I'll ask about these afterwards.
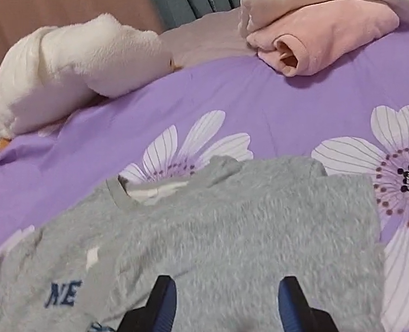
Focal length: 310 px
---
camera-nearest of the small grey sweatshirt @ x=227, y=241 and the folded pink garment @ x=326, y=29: The small grey sweatshirt.
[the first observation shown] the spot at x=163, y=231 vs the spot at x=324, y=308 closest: The spot at x=324, y=308.
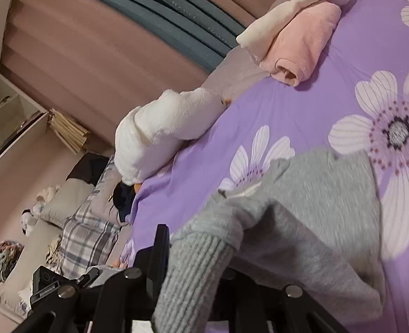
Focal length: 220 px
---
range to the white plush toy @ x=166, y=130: 0.549 m.
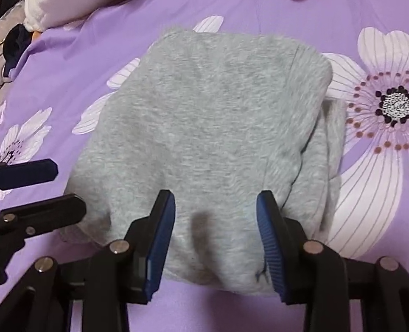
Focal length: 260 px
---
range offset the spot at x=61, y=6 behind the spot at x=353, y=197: 0.279 m.
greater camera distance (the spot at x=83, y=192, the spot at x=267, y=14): The spot at x=267, y=14.
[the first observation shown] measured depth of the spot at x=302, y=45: 0.358 m.
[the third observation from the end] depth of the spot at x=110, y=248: 0.316 m.
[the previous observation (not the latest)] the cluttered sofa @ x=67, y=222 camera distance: 1.089 m.
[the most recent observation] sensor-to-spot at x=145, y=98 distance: 0.214 m.
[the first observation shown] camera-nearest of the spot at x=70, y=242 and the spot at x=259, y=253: The spot at x=259, y=253.
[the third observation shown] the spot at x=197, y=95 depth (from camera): 0.216 m.
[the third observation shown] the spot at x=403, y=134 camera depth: 0.165 m.
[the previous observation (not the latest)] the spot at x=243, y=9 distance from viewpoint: 0.946 m.
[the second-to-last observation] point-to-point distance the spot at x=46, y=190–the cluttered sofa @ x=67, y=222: 0.527 m.
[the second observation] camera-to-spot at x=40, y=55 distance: 1.233 m.
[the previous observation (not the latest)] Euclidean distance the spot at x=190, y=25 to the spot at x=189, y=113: 0.866 m.
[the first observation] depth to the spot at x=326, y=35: 0.357 m.
